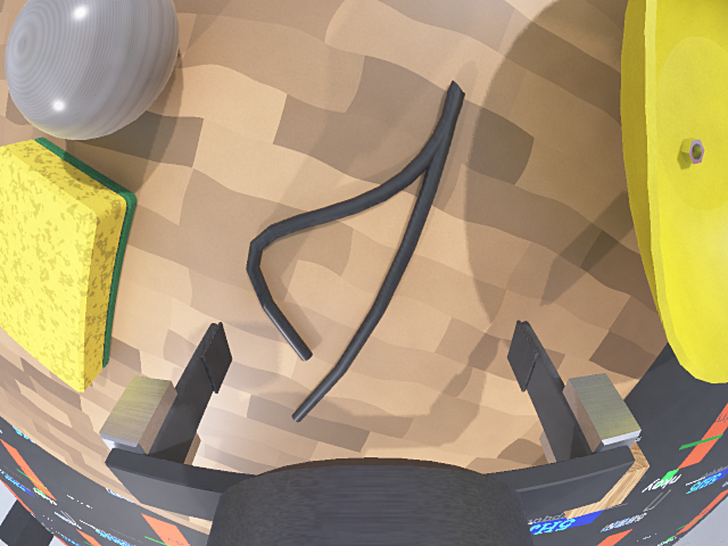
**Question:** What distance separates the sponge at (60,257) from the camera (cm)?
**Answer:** 10

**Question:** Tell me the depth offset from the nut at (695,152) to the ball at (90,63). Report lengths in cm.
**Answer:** -4

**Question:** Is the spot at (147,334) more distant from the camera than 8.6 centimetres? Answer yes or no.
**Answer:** yes

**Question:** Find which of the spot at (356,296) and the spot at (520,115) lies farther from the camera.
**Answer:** spot at (356,296)

